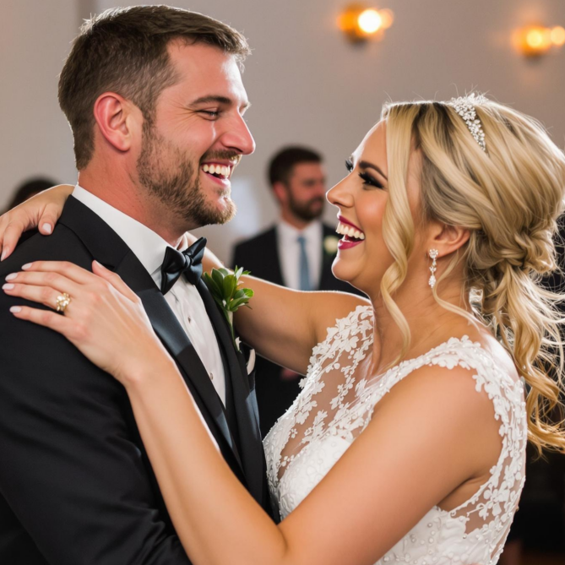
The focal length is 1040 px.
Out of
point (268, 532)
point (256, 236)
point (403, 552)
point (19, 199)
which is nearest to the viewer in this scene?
point (268, 532)

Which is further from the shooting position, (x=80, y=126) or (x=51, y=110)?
(x=51, y=110)

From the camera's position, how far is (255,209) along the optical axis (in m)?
5.96

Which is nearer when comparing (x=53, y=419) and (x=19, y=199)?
(x=53, y=419)

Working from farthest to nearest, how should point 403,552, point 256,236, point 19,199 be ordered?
point 256,236, point 19,199, point 403,552

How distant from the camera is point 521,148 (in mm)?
1852

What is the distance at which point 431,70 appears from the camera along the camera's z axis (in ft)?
21.9

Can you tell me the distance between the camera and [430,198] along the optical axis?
5.99ft

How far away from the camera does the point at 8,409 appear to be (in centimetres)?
146

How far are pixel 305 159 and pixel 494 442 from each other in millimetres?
3818

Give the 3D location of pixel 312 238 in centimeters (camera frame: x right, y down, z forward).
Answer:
(15, -22, 522)

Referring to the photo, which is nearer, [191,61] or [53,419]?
[53,419]

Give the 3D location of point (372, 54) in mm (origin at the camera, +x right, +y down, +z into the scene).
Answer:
(554, -1400, 6454)

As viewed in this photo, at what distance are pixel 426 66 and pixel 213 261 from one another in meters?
4.62

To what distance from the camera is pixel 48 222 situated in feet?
5.73

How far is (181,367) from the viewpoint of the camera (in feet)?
5.41

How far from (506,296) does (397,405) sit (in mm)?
474

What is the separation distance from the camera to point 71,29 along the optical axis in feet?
17.5

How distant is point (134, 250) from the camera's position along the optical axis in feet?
5.92

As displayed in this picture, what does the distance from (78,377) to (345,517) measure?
429 millimetres

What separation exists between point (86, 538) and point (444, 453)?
54 centimetres

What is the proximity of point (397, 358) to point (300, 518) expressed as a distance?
0.47m

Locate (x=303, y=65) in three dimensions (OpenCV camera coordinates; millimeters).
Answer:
(123, -1271, 6148)
